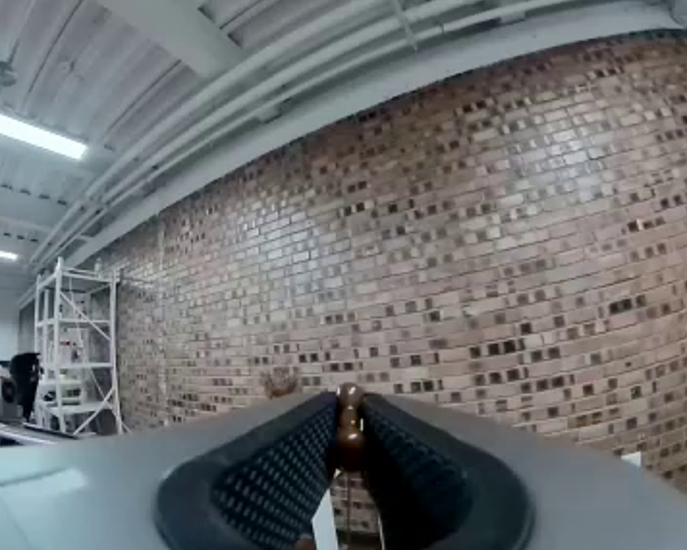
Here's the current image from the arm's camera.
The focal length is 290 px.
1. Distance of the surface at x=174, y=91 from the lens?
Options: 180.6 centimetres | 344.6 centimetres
180.6 centimetres
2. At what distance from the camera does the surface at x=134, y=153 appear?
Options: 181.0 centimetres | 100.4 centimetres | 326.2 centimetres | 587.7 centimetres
181.0 centimetres
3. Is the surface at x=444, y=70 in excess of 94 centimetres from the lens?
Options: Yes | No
Yes
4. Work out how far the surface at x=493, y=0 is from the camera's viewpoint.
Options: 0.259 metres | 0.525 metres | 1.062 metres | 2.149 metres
1.062 metres
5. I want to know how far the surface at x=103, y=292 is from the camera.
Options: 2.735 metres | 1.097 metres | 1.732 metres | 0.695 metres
2.735 metres
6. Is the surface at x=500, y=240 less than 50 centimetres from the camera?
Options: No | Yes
No
